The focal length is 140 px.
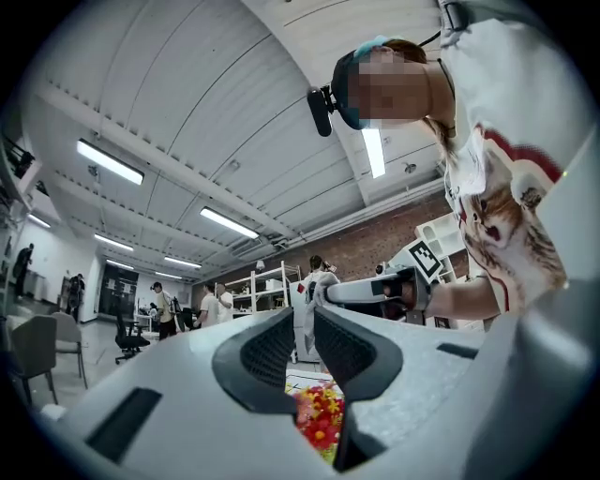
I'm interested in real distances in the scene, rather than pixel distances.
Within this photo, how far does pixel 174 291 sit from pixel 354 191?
6.818 meters

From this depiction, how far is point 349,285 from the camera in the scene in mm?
183

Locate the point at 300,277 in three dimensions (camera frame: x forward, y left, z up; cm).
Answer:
(337.3, 3.3, -97.6)

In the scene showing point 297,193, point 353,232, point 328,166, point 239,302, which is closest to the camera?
point 328,166

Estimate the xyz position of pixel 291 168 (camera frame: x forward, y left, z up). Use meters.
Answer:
(2.055, 0.165, 1.077)

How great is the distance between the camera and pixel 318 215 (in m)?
3.271

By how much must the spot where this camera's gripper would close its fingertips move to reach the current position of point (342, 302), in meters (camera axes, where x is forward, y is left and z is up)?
(0.071, -0.048, -0.035)

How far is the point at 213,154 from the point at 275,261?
3093 millimetres

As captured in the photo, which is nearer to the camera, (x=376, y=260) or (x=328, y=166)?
(x=328, y=166)

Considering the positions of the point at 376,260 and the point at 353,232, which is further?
the point at 353,232

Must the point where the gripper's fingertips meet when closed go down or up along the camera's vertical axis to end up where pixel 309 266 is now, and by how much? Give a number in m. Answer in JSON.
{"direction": "down", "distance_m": 0.651}

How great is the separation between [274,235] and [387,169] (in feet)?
10.105

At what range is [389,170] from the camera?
2207 mm

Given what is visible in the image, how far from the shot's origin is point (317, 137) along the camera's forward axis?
5.415 feet

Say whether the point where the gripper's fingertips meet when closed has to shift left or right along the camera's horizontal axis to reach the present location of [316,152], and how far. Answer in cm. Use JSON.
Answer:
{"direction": "right", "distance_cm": 20.1}

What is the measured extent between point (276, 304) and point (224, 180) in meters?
2.859

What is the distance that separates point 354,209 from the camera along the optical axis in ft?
10.573

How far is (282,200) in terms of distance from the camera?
2.679 meters

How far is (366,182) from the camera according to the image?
8.023 ft

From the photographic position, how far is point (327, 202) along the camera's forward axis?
2883 mm

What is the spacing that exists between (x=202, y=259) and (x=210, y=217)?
11.347 ft

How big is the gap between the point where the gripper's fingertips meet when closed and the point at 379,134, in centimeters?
193.8

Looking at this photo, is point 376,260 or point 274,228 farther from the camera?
point 274,228

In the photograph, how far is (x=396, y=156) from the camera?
1.945 m

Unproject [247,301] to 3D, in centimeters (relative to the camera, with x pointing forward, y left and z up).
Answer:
(386.3, 163.0, -189.4)

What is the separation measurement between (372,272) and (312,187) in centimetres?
201.5

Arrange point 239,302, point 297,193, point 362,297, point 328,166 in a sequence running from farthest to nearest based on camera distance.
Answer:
1. point 239,302
2. point 297,193
3. point 328,166
4. point 362,297
